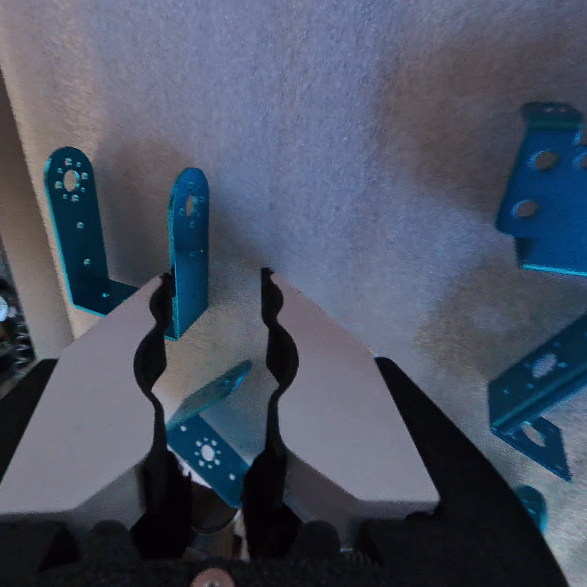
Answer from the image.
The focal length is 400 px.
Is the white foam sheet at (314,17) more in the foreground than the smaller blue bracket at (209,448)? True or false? True.
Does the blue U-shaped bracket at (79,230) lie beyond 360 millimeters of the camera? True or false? False.
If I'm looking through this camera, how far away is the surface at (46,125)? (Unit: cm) 15.4 centimeters.
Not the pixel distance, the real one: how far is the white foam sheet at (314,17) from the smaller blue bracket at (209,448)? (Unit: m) 0.186 meters.
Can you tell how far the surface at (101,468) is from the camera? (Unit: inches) 2.5 inches.
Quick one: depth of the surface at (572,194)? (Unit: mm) 95 millimeters.
